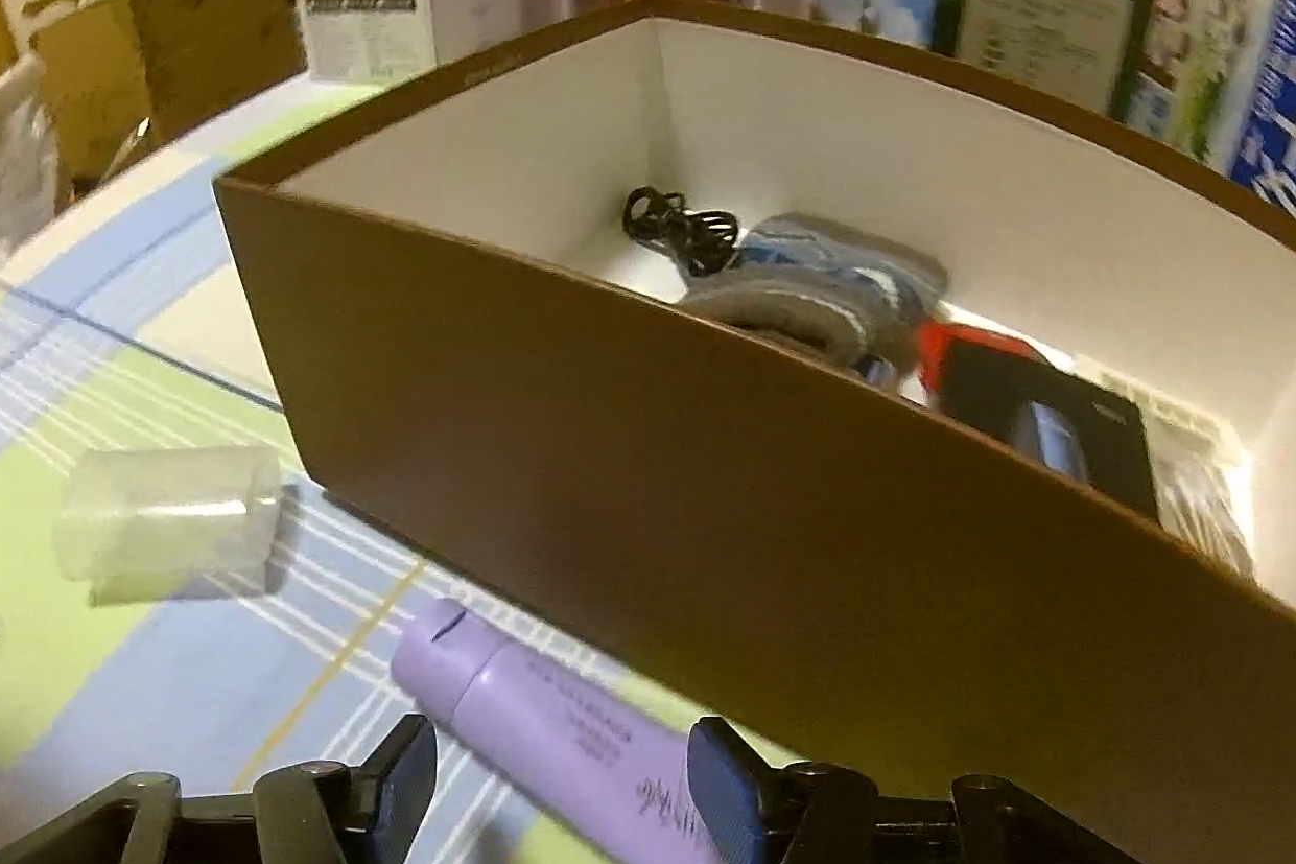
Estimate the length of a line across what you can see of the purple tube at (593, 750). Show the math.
Actual size: about 3.3 cm
Edge pixels: (548, 809), (628, 706)
Size in the image = sqrt((628 - 548)^2 + (809 - 706)^2) = 130 px
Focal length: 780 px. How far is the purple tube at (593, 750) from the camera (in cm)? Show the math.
Distance from the camera = focal length * actual size / size in the image = 780 * 3.3 / 130 = 19.8 cm
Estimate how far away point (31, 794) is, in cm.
19.0
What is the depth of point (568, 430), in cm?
16.2
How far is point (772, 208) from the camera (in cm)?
34.5
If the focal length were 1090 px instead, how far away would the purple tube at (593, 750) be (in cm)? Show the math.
Distance from the camera = focal length * actual size / size in the image = 1090 * 3.3 / 130 = 27.7 cm
